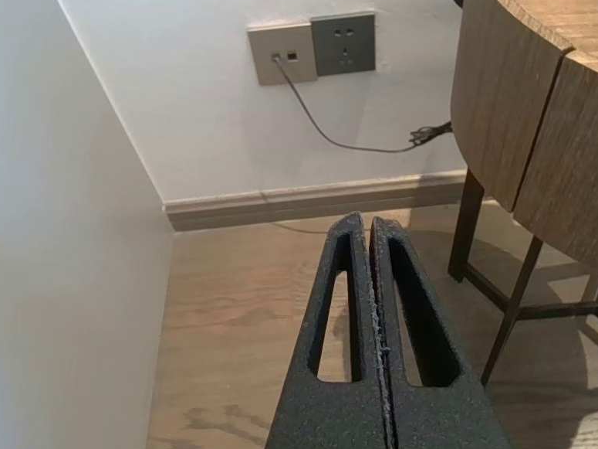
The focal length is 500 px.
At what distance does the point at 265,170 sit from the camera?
2.978 ft

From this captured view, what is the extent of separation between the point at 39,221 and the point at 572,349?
0.768 m

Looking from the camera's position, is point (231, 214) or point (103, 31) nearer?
point (103, 31)

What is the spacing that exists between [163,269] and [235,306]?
0.152 metres

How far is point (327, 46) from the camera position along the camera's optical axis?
71.4 cm

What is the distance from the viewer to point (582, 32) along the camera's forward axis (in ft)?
1.015

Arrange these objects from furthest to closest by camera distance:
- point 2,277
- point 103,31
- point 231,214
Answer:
point 231,214
point 103,31
point 2,277

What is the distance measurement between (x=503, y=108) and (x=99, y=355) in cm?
56.6

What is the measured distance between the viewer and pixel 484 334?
0.790 meters

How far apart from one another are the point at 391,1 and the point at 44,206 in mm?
500

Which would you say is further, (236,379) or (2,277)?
(236,379)

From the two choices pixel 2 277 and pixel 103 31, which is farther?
pixel 103 31

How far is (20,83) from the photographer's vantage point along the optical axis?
565 millimetres

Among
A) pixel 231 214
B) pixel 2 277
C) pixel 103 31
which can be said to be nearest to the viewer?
pixel 2 277

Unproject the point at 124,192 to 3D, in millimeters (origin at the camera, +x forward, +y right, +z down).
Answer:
(799, -269, -49)

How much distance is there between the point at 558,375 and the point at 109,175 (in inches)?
29.08

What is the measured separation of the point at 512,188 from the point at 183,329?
2.113 ft

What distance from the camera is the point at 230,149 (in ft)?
2.850

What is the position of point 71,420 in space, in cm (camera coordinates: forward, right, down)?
(57.9, -26.0, 22.4)

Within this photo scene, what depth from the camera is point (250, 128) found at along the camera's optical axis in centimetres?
83.3

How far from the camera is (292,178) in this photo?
0.928 metres

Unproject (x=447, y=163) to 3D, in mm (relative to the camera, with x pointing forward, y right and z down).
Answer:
(912, 272, -111)

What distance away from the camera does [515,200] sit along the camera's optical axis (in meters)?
0.395
